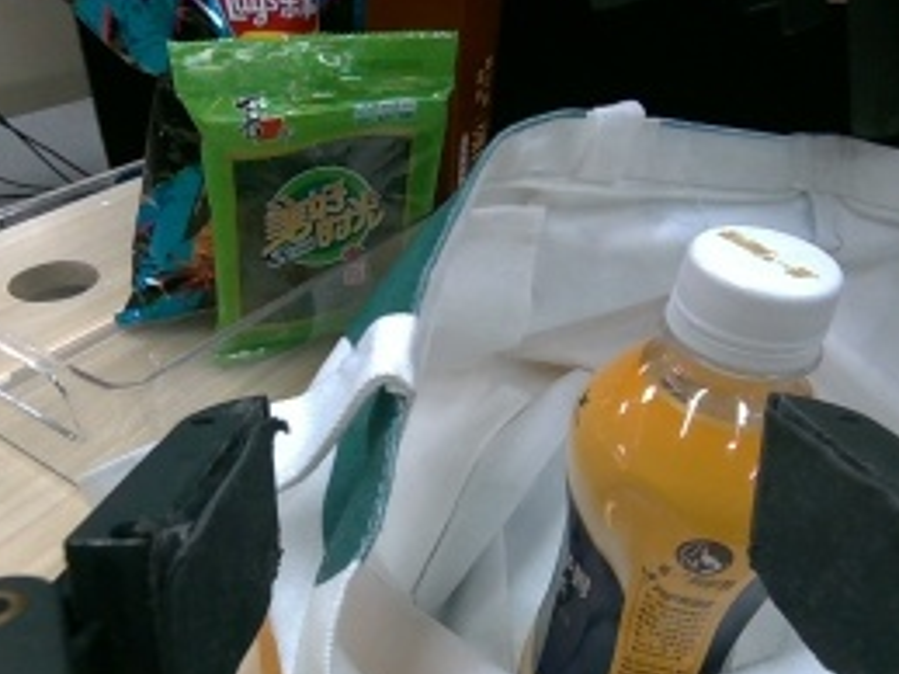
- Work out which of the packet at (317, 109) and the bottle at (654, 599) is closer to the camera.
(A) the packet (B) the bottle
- (B)
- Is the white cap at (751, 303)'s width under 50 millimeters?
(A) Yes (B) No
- (A)
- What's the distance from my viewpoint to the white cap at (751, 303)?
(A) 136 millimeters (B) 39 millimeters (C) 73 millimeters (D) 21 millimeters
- (A)
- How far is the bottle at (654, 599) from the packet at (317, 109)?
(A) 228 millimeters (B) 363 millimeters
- (A)
